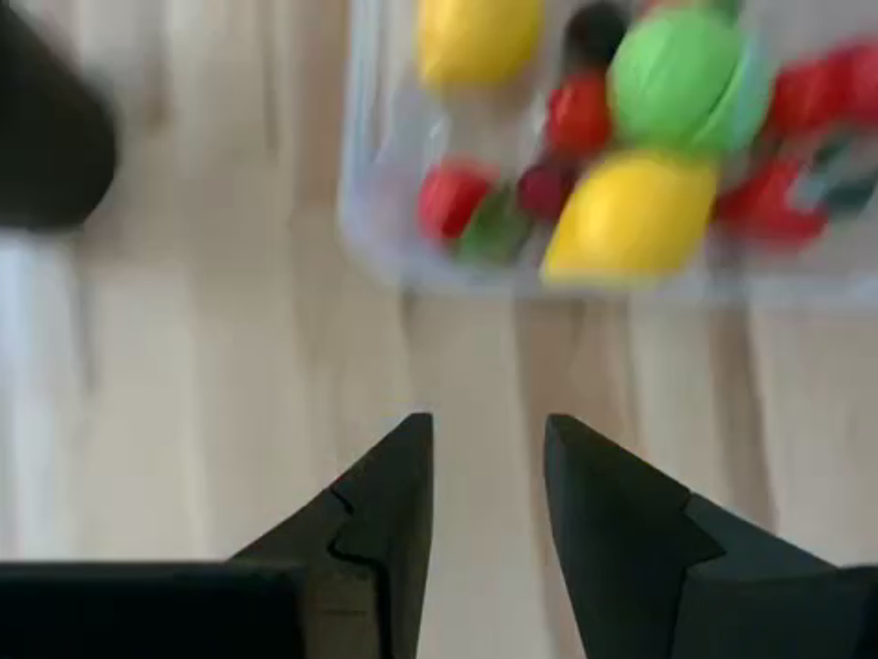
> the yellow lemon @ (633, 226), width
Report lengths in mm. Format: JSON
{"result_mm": 46}
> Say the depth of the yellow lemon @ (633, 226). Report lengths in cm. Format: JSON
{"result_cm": 18.9}
